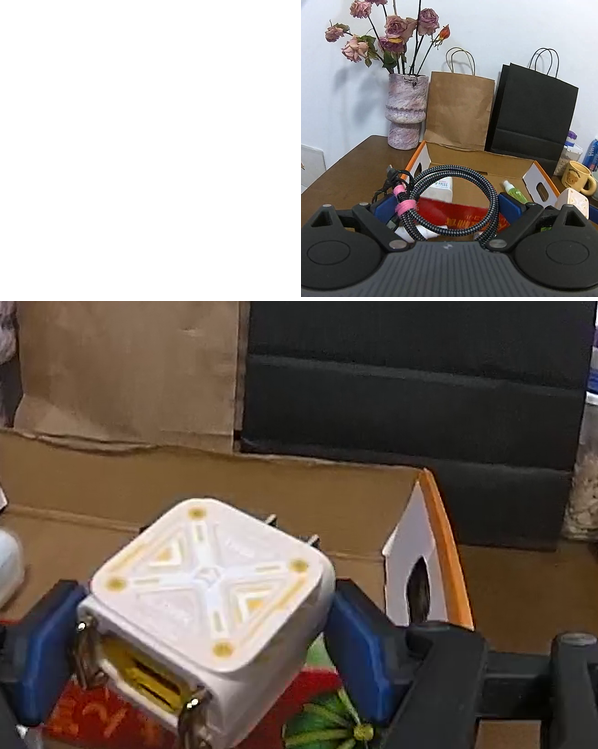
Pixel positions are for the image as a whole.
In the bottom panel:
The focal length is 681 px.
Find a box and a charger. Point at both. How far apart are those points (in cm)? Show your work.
Box: pixel (434, 506), depth ≈ 37.4 cm
Charger: pixel (215, 611), depth ≈ 12.0 cm
Offset in the image plane ≈ 12.9 cm
Depth offset = 37.4 − 12.0 = 25.4 cm
Straight-line distance = √(offset in the image plane² + depth offset²) = √(12.9² + 25.4²) = 28.5 cm
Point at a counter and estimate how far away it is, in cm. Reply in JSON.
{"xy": [540, 605], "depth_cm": 40.2}
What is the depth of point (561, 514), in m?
0.467
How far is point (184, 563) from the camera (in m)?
0.130
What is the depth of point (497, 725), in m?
0.276
